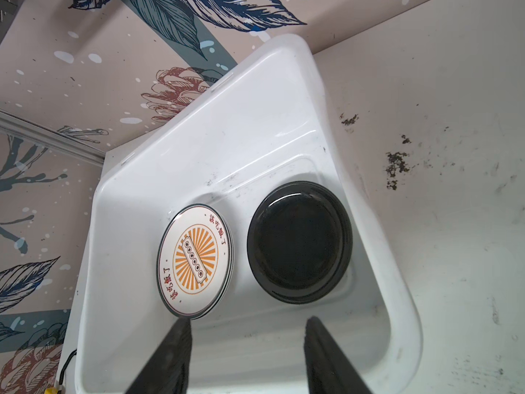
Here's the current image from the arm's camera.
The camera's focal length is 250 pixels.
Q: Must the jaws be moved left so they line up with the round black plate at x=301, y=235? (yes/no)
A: No.
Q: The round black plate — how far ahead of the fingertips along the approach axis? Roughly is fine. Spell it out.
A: Twenty-one centimetres.
